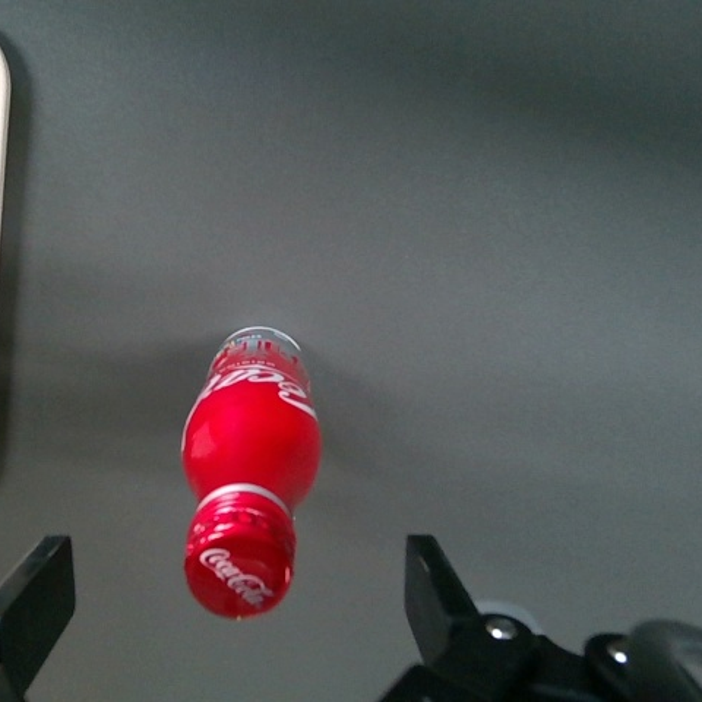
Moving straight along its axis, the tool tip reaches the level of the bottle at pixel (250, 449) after 2.2 centimetres.
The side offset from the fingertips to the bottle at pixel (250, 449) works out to 0.4 centimetres to the right.
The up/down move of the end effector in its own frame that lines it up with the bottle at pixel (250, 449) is 2.0 centimetres up.
